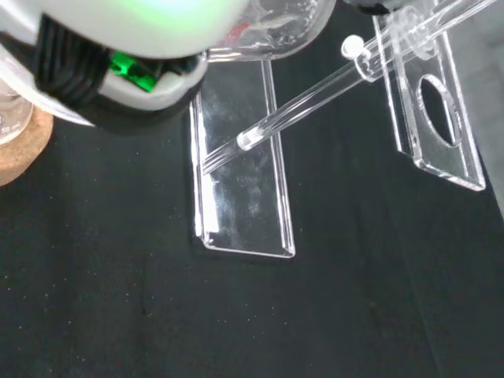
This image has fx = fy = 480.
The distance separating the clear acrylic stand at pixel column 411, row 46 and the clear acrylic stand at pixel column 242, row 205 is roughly 0.18 metres.
